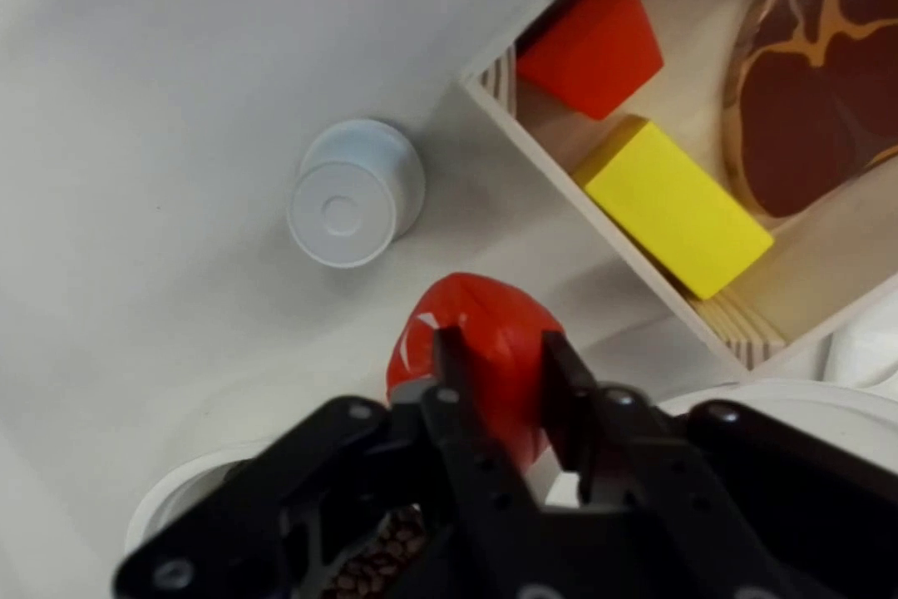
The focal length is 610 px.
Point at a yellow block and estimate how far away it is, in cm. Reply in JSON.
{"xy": [670, 206], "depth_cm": 19.4}
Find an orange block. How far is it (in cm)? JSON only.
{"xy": [593, 59], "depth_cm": 17.8}
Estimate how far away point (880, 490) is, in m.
0.097
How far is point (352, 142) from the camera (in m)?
0.215
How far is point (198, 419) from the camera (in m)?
0.294
